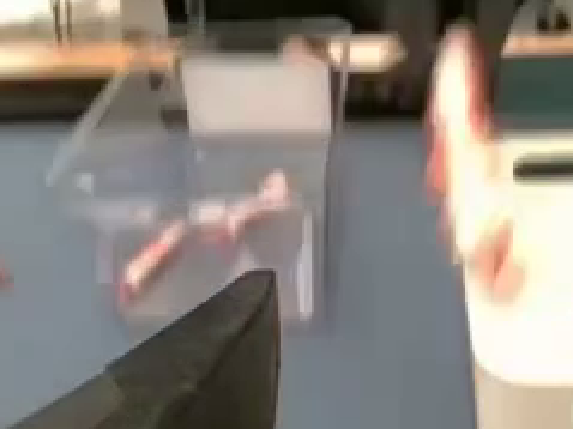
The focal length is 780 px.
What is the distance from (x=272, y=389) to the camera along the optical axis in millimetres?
100

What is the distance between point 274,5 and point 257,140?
0.361 ft

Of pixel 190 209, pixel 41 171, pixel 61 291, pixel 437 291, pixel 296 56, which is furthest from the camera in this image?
pixel 41 171

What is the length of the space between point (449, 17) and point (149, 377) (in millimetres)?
165

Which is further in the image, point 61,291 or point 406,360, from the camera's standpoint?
point 61,291

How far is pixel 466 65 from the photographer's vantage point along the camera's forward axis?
201mm

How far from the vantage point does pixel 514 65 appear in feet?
1.98

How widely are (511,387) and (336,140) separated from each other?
33.7cm

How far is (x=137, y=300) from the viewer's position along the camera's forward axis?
1.529 feet

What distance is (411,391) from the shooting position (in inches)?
16.17

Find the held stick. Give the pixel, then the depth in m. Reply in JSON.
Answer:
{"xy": [454, 142], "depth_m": 0.188}

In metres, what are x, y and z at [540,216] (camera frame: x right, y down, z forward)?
(0.159, 0.002, 0.471)

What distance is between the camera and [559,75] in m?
0.60

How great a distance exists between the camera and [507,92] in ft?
2.01

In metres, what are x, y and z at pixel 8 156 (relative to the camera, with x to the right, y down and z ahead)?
(-0.230, -0.049, 0.674)

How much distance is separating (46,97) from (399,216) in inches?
14.45

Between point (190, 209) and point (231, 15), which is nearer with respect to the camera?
point (190, 209)

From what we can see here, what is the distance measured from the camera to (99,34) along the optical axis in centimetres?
166.5
